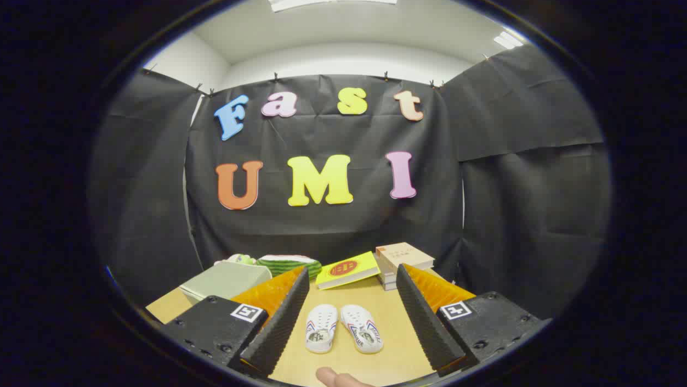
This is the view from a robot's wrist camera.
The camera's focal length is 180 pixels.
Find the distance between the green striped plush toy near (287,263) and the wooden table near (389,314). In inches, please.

~17.6 inches

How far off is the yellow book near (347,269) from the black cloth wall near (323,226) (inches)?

Roughly 13.2 inches.

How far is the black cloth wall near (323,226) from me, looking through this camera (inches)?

It's 36.7 inches away.

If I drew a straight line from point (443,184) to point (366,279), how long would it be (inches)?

Looks like 31.0 inches.

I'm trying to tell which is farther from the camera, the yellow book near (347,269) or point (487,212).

Point (487,212), it's more distant.

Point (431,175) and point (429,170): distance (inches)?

Estimated: 1.3 inches.

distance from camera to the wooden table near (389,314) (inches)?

Close to 16.4 inches.

